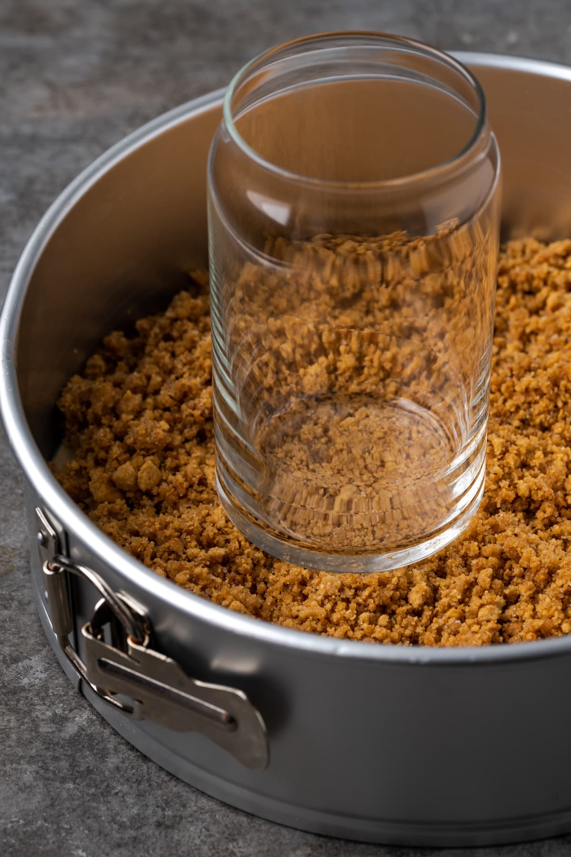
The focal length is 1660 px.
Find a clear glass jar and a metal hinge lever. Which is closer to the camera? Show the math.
Clear glass jar: pixel (353, 298), depth ≈ 46.6 cm
Metal hinge lever: pixel (144, 663), depth ≈ 38.3 cm
Comparison: 38.3 < 46.6
Answer: metal hinge lever
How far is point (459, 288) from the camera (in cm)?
43.6
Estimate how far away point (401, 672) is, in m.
0.367
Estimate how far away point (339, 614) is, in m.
0.418
